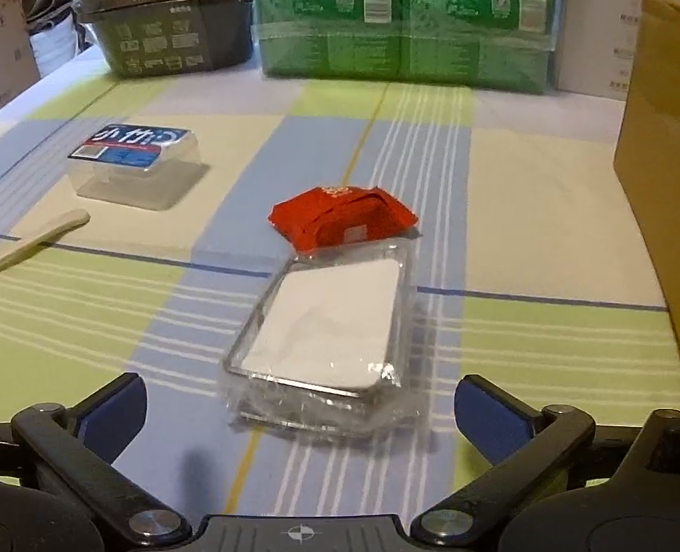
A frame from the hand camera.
- How far from the camera would you say point (x=616, y=222) is? Answer in a sentence.
- Measured from the camera, point (x=616, y=222) is 264 millimetres away.
- How far from the camera would you say point (x=457, y=42) is? Answer in a sentence.
- Measured from the camera, point (x=457, y=42) is 372 millimetres away.
- How far from the camera would you say point (x=532, y=62) is? Answer in a sentence.
- Measured from the camera, point (x=532, y=62) is 370 millimetres away.
- How far from the camera would you say point (x=647, y=2) is? Answer in a sentence.
- Measured from the camera, point (x=647, y=2) is 220 millimetres away.
- How far from the camera would you say point (x=122, y=6) is? Answer in a sentence.
- Measured from the camera, point (x=122, y=6) is 389 millimetres away.
- How far from the camera would you say point (x=58, y=189) is? Answer in a sentence.
- Measured from the camera, point (x=58, y=189) is 315 millimetres away.
- I'd like the distance from the camera to point (x=659, y=203). Answer in a sentence.
- The distance from the camera to point (x=659, y=203) comes out to 228 millimetres.
- How distant is point (x=616, y=222) from point (x=659, y=203)? Answer in a sentence.
- Measured point to point, point (x=659, y=203) and point (x=616, y=222) are 37 millimetres apart.
